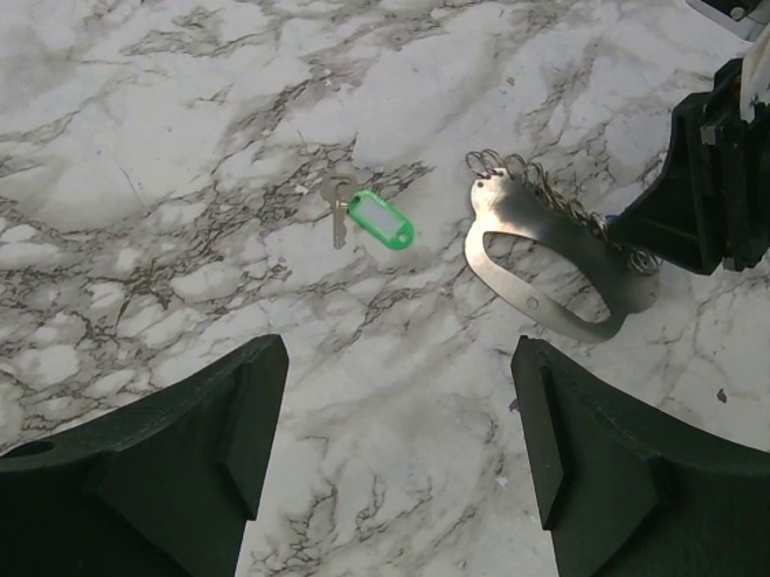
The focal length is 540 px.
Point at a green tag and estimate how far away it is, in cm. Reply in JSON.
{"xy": [374, 215], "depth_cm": 35.1}
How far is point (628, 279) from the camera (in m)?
0.38
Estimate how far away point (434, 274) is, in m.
0.35
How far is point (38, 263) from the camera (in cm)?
30.5
